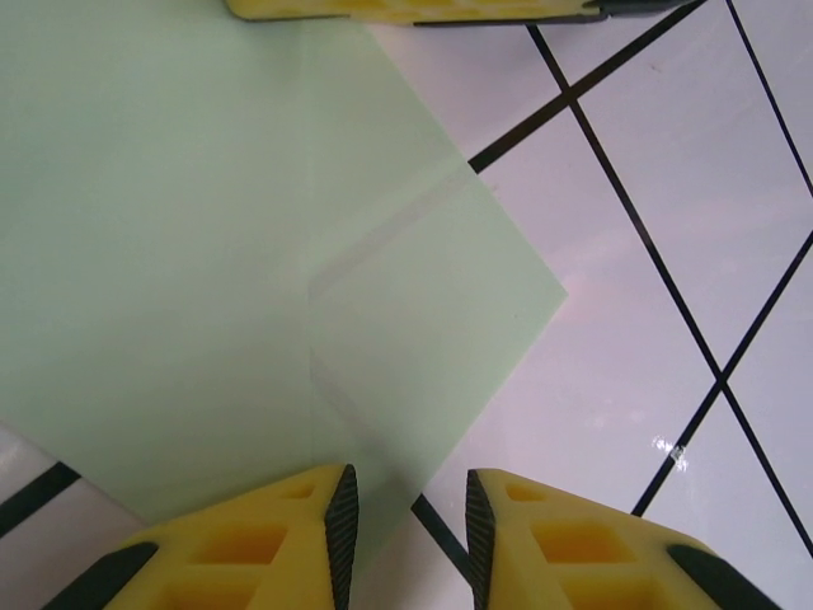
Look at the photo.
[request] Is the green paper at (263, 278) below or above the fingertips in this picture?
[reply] above
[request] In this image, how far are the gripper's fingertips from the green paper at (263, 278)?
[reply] 48 mm
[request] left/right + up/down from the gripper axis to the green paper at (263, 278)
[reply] 27 mm to the left, 36 mm up
